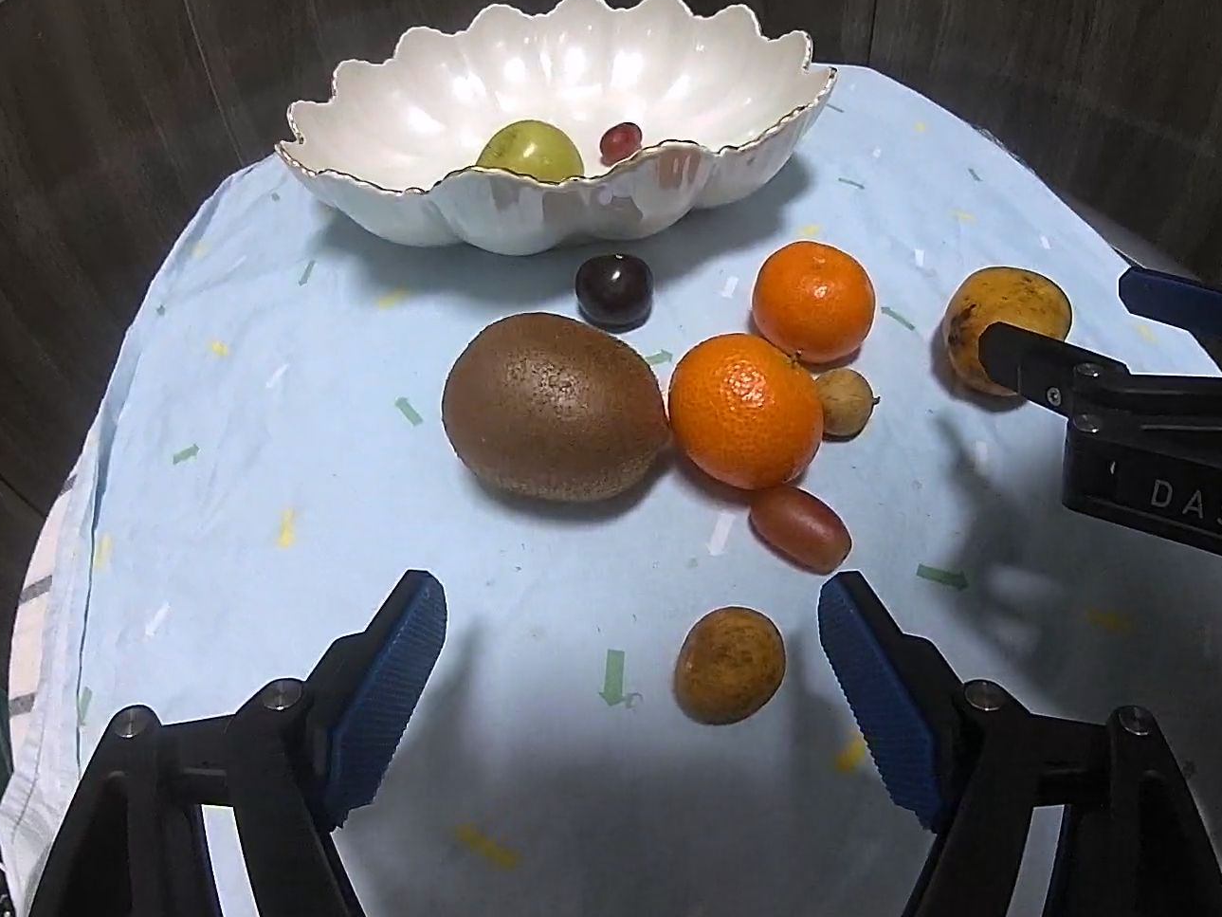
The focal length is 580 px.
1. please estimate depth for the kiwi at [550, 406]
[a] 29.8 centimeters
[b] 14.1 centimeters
b
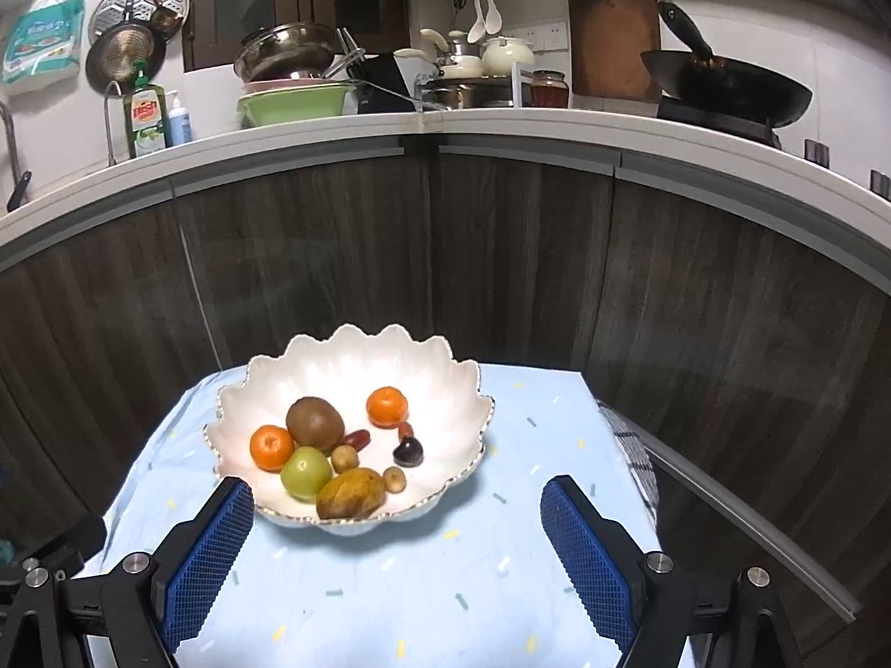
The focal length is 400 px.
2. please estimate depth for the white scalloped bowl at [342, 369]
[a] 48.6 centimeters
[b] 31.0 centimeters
a
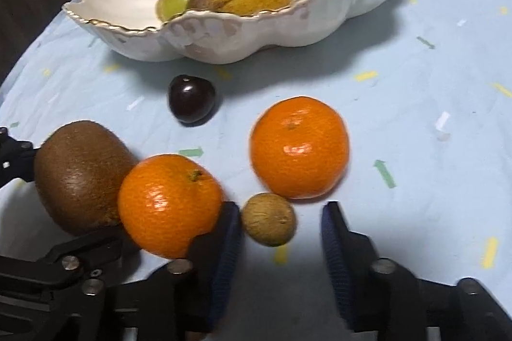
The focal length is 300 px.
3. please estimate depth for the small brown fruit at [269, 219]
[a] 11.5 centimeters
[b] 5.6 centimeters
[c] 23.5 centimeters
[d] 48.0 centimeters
a
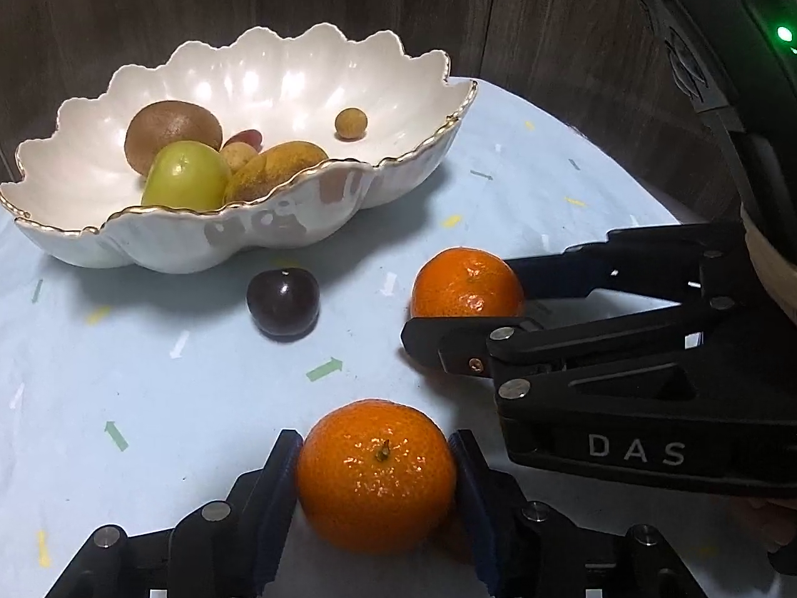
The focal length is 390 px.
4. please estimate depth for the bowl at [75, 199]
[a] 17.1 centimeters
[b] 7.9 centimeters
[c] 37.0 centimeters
a
